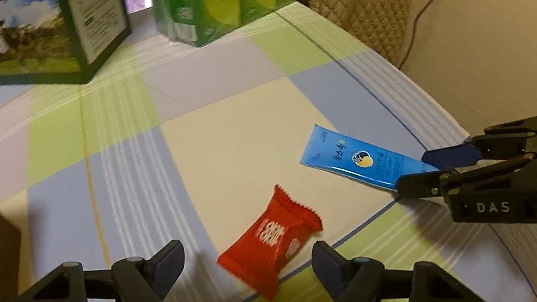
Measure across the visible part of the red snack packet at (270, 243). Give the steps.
Real span ≈ 6.1 cm
Edges: (243, 281), (299, 204)
Apparent span = √((299 − 243)² + (281 − 204)²) = 95 px
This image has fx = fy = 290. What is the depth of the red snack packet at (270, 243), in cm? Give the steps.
Depth = focal length × real span / apparent span = 290 × 6.1 / 95 = 18.6 cm
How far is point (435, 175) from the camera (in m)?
0.17
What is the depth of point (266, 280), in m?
0.17
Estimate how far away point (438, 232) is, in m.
0.20
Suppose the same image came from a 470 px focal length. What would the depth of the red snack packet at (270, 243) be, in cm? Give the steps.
Depth = focal length × real span / apparent span = 470 × 6.1 / 95 = 30.2 cm
